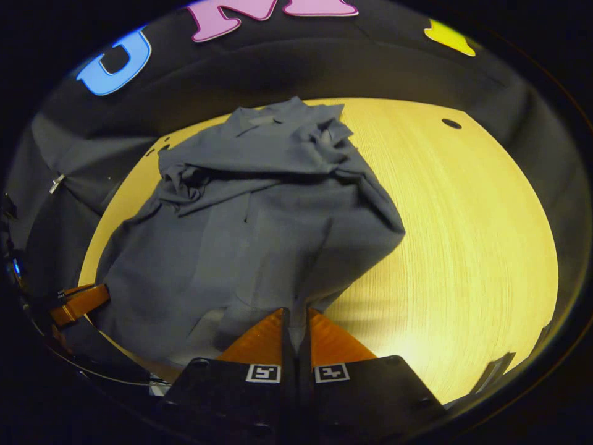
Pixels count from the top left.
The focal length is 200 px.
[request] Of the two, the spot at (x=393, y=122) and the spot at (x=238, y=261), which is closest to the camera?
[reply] The spot at (x=238, y=261).
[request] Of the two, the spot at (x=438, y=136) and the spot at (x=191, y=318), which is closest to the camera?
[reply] The spot at (x=191, y=318).
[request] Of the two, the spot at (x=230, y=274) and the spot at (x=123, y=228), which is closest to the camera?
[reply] The spot at (x=230, y=274).
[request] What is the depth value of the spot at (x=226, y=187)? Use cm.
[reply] About 29.0 centimetres.
